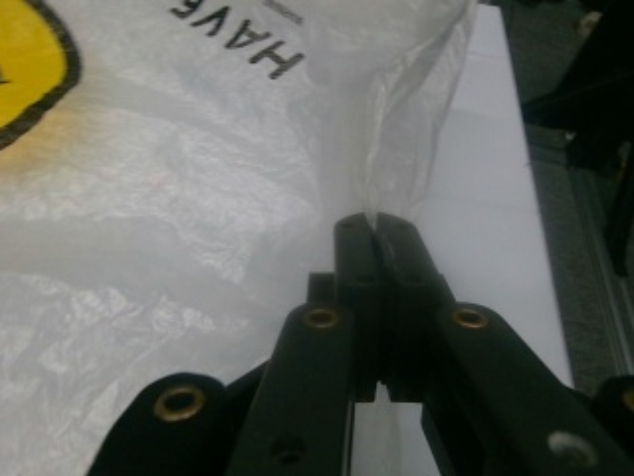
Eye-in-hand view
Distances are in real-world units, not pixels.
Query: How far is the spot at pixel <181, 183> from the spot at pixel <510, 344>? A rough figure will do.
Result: 0.14 m
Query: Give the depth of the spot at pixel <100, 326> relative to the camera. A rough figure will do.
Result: 0.14 m
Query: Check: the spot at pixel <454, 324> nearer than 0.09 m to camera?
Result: yes
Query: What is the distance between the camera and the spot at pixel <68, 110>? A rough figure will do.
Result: 0.18 m
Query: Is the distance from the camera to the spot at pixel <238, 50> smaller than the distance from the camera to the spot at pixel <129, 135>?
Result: no
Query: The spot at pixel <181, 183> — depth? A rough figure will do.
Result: 0.17 m
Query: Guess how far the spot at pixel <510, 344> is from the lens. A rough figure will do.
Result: 0.07 m
